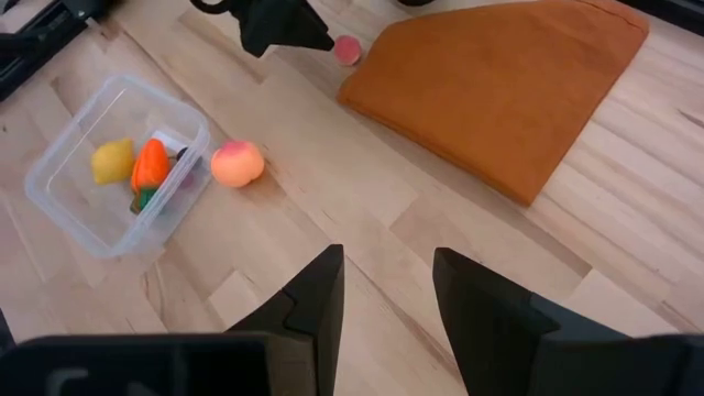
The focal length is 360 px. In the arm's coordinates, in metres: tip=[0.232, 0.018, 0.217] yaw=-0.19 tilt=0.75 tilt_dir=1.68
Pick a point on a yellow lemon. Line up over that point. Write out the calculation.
Yellow lemon: pixel (112, 162)
Going straight down, the gripper lands at: (432, 308)
Gap right in the picture ≈ -0.341 m
Gap up in the picture ≈ 0.159 m
Picture right, in the arm's axes = (cos(yaw), sin(yaw)) = (cos(-0.19), sin(-0.19)) = (0.982, -0.189)
Picture up, in the arm's axes = (-sin(yaw), cos(yaw)) = (0.189, 0.982)
Move = gap right × picture right + gap up × picture up = -0.341 × (0.982, -0.189) + 0.159 × (0.189, 0.982) = (-0.305, 0.221) m
Target = tip + move = (0.232, 0.018) + (-0.305, 0.221) = (-0.073, 0.239) m
Length of the move = √((-0.305)² + 0.221²) = 0.377 m
Lined up before the move (within 0.02 m)? 0.377 ≥ 0.02, so no
